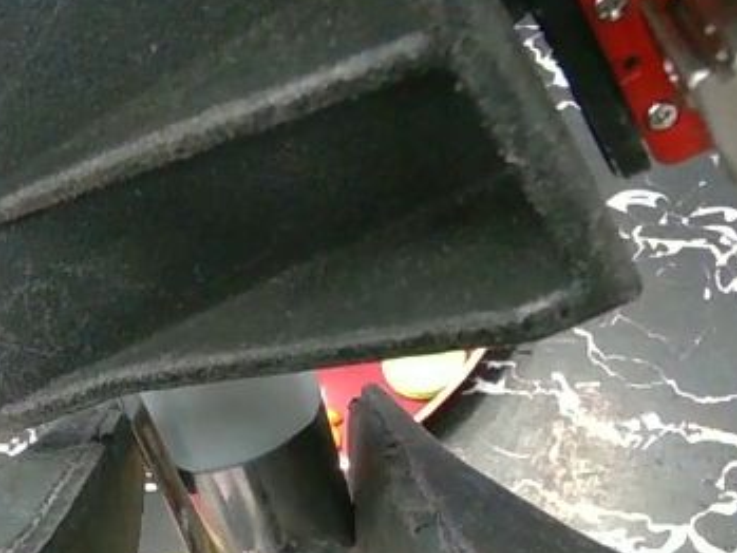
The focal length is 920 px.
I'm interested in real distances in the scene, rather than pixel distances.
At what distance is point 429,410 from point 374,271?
0.39 metres

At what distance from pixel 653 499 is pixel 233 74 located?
41.3cm

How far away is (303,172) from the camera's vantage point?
7.3cm

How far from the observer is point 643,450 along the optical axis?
0.45 metres

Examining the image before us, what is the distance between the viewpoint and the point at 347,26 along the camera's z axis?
0.203ft

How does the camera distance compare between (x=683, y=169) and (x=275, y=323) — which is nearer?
(x=275, y=323)

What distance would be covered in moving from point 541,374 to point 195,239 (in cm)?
41.5

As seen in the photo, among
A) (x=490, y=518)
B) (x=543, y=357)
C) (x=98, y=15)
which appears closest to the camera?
(x=98, y=15)

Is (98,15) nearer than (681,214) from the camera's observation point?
Yes

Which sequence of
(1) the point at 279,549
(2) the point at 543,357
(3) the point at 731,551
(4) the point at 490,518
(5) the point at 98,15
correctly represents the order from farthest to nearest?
(2) the point at 543,357
(3) the point at 731,551
(1) the point at 279,549
(4) the point at 490,518
(5) the point at 98,15

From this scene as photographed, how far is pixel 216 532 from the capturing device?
12.2cm

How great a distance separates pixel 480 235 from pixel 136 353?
36 mm

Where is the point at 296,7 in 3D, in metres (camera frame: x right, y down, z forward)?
(-0.005, -0.019, 0.064)

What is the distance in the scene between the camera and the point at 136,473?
0.13 m

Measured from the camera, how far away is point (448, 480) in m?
0.10

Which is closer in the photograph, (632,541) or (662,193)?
(632,541)

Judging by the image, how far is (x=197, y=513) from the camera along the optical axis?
0.12 metres

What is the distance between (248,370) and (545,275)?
29mm

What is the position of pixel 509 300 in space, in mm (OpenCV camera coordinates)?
(10, 2, 70)

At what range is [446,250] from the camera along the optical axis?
73 millimetres

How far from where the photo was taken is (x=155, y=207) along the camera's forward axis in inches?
3.01

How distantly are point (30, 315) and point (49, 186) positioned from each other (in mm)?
16

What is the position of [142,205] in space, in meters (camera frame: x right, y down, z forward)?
(-0.019, -0.006, 0.076)
